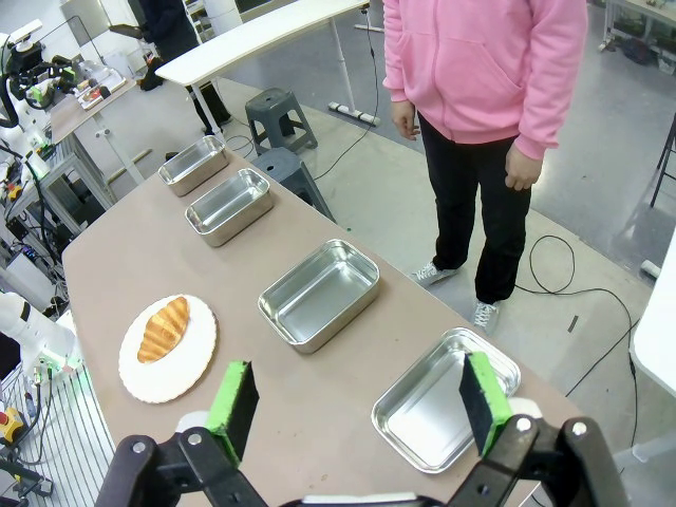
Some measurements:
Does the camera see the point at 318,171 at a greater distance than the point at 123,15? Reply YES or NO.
NO

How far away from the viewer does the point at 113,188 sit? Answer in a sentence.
From the lens, the point at 113,188 is about 2.90m away.

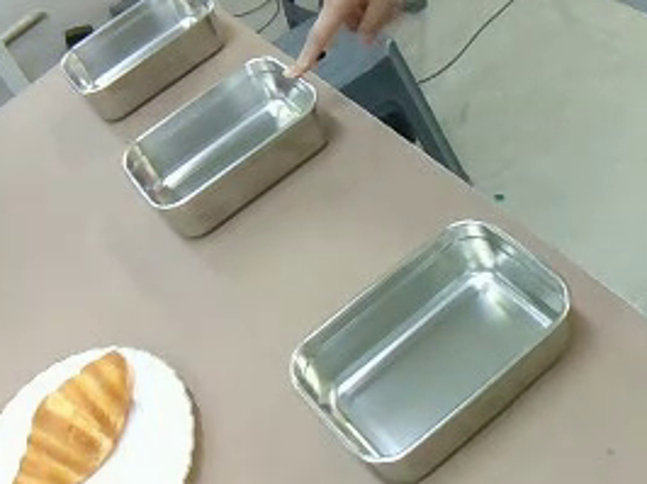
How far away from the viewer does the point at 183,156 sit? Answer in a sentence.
From the lens, the point at 183,156 is about 0.90m away.

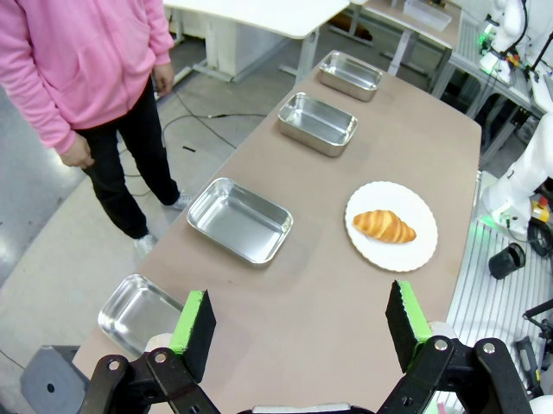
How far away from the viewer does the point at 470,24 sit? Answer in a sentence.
From the lens, the point at 470,24 is about 1.70m away.

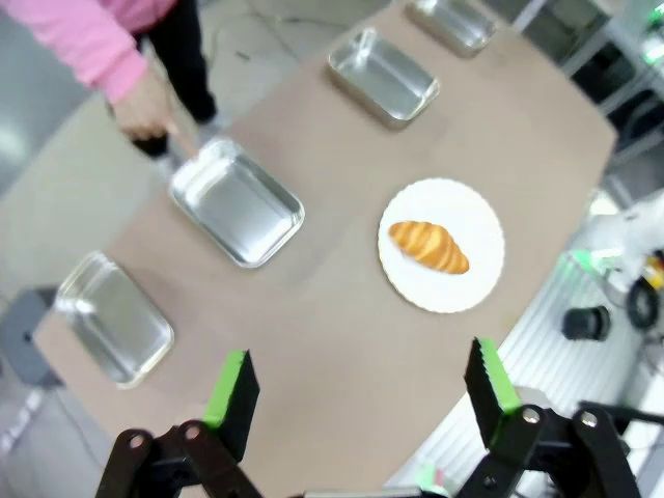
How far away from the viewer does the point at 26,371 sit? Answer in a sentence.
From the lens, the point at 26,371 is about 0.87m away.

